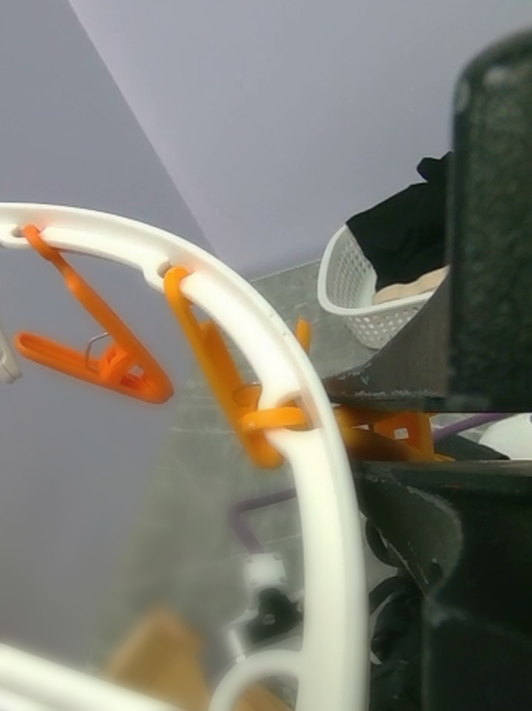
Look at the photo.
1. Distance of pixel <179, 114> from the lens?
0.939 m
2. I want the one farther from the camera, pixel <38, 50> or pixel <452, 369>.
pixel <38, 50>
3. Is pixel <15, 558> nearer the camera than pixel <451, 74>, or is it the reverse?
pixel <15, 558>
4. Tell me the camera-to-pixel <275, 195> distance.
1.002 m
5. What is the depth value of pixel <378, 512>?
0.098 m
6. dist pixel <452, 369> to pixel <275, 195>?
1.002 m
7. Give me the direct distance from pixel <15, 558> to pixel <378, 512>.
0.561 m
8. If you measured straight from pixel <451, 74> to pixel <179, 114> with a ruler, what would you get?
0.401 m
